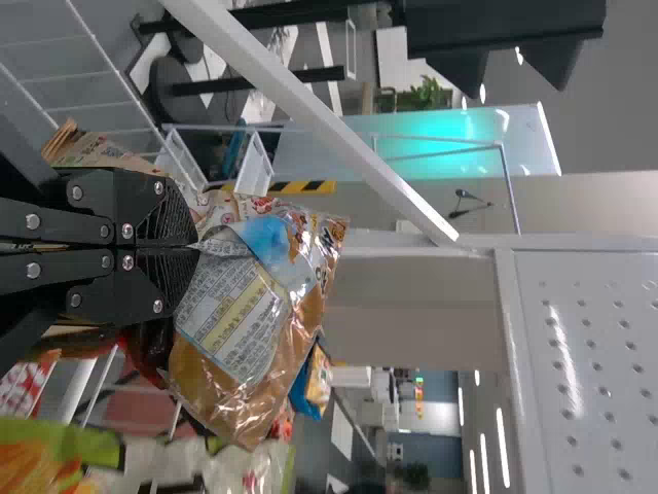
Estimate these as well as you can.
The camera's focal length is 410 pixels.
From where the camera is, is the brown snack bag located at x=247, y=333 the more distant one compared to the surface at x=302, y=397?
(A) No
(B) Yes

A

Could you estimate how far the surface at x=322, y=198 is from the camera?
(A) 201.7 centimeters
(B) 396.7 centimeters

A

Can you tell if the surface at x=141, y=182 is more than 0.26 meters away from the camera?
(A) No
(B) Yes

A

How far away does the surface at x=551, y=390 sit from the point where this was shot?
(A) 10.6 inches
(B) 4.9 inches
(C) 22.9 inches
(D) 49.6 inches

A

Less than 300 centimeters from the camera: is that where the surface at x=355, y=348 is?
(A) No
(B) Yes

B

